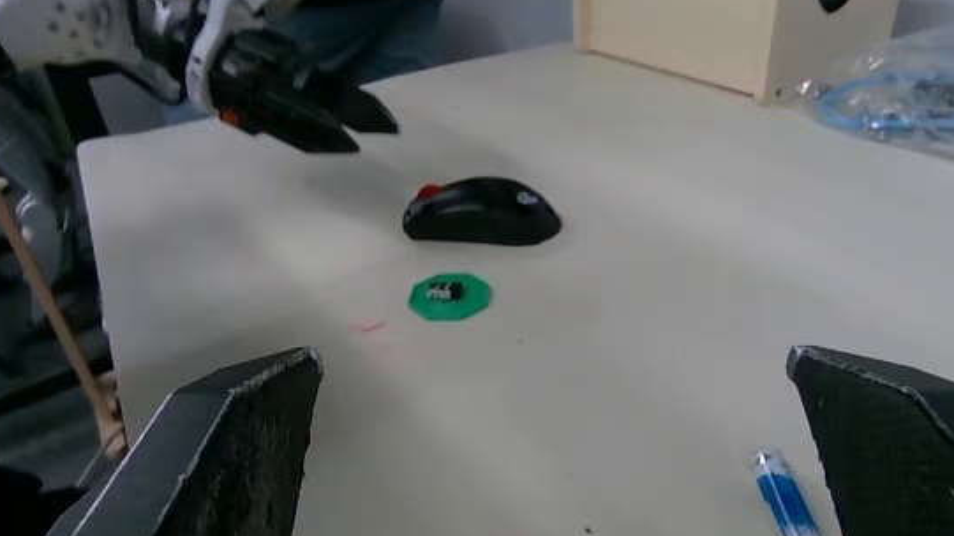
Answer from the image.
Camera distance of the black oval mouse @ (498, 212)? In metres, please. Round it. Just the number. 0.44
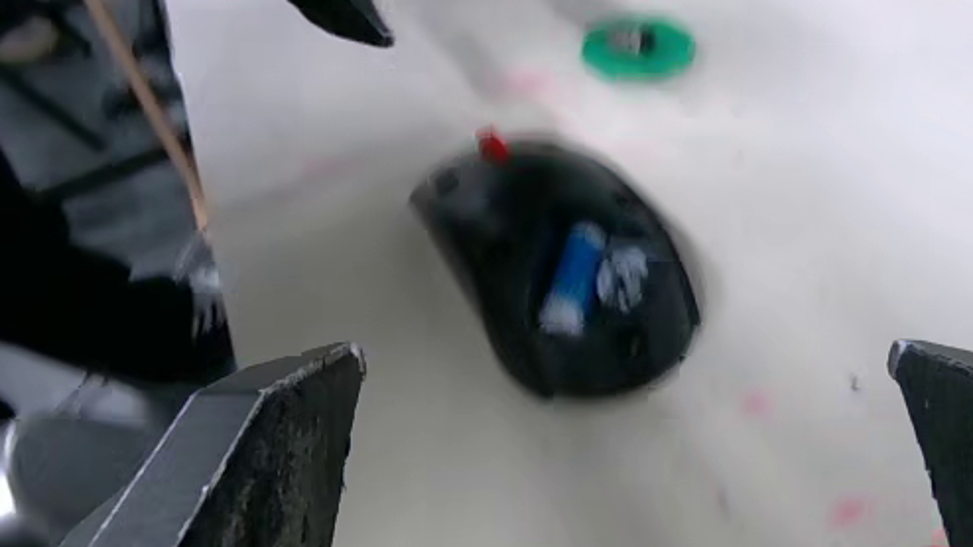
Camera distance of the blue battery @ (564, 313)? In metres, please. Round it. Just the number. 0.20
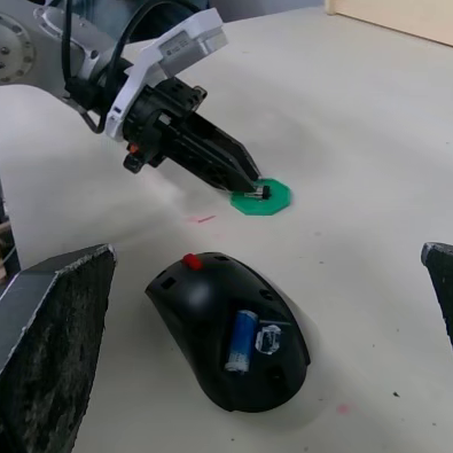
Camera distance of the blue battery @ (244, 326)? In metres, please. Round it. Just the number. 0.22
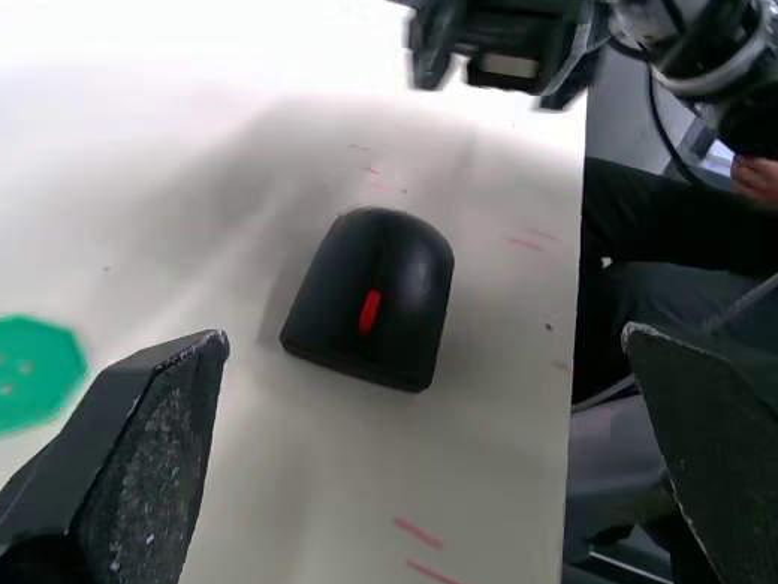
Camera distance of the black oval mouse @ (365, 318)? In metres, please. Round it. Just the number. 0.22
